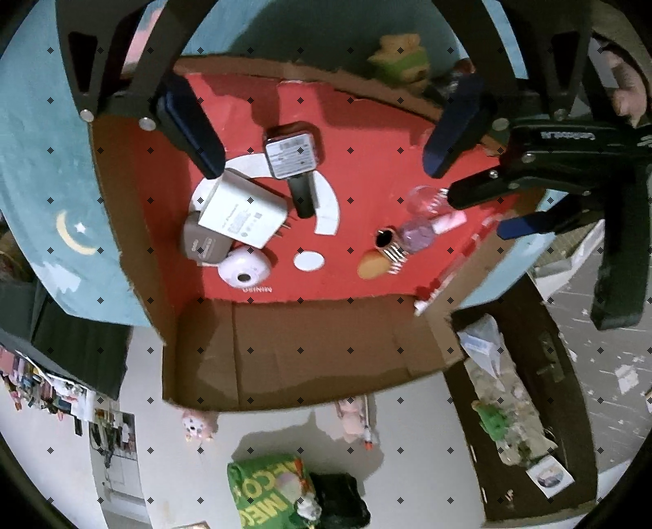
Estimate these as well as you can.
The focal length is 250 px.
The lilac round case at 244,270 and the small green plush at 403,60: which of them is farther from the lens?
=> the lilac round case
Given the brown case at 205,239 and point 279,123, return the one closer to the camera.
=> point 279,123
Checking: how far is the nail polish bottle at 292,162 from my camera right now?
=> 0.159 m
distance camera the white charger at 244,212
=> 0.175 m
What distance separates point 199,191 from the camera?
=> 0.179 m
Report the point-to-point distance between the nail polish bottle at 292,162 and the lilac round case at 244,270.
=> 0.115 m
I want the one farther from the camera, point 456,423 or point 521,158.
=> point 456,423
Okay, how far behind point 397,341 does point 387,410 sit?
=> 0.776 m
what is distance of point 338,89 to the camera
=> 0.138 m
